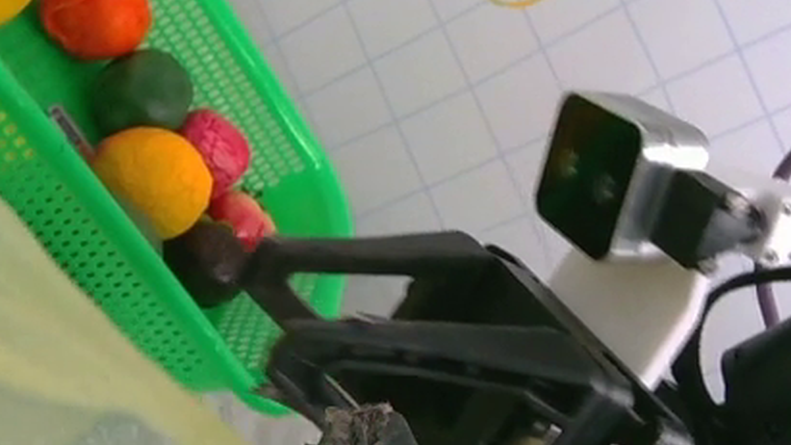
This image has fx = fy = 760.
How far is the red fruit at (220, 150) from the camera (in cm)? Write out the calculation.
True span ~ 6.1 cm
Opposite edges: (199, 108), (236, 182)
Span in pixels = sqrt((236 - 199)**2 + (182 - 108)**2) = 83 px
Depth = focal length * true span / span in pixels = 760 * 6.1 / 83 = 55.9 cm
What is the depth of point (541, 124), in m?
0.754
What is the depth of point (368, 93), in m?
0.811
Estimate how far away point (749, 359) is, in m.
0.242
